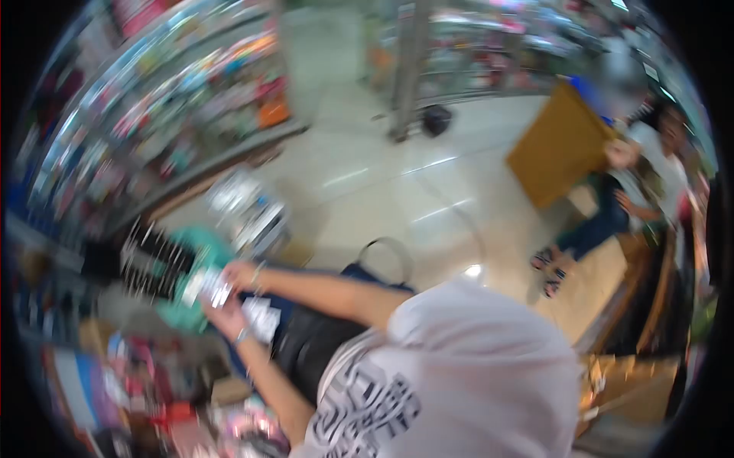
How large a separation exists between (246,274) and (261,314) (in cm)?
9.7

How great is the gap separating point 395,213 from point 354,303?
0.90 metres

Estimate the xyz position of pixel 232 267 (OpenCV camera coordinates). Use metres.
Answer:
(-0.313, 0.081, 0.481)

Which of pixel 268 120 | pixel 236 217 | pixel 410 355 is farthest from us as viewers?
pixel 268 120

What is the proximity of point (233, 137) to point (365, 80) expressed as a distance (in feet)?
3.38

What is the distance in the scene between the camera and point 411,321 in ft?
0.71

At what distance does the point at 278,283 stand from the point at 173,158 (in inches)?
50.81

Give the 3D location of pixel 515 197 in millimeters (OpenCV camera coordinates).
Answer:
(784, -185, 1047)

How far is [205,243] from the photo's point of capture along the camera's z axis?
0.57 metres

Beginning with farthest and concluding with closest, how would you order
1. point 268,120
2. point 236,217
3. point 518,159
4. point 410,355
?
1. point 268,120
2. point 518,159
3. point 236,217
4. point 410,355

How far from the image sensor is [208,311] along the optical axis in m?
0.43

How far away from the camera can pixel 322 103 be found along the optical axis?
1.45m

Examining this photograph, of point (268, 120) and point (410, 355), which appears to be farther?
point (268, 120)

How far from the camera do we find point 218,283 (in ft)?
1.47

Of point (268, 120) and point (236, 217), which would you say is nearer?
point (236, 217)

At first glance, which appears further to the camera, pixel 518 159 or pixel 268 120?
pixel 268 120

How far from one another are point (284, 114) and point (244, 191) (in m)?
0.81

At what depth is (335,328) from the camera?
0.35 m

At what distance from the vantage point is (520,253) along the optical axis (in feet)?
3.33

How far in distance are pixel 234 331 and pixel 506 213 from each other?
125.4cm

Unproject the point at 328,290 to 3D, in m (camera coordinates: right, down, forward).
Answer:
(-0.062, 0.096, 0.378)

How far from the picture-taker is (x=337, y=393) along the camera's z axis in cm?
26.9

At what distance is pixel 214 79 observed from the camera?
2.653ft
